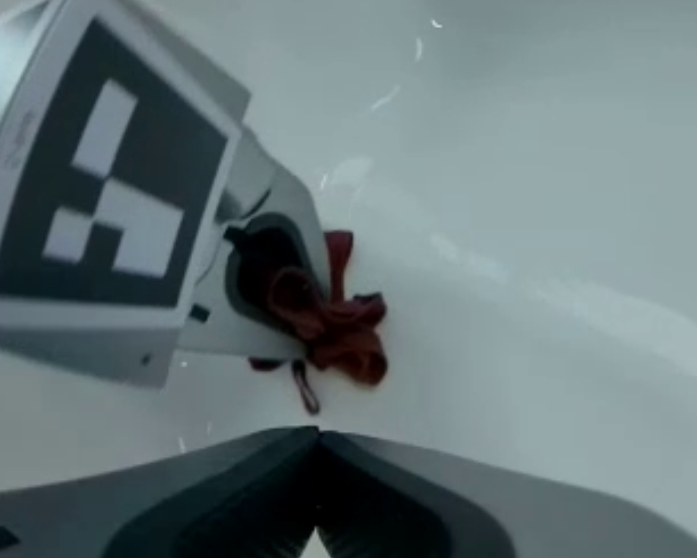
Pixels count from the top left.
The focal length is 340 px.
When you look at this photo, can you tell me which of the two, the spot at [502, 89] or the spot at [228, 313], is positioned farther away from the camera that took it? The spot at [502, 89]
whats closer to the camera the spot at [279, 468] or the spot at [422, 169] The spot at [279, 468]
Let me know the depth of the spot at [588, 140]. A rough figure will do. 8in
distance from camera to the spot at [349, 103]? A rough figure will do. 10in
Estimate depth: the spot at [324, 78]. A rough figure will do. 9in
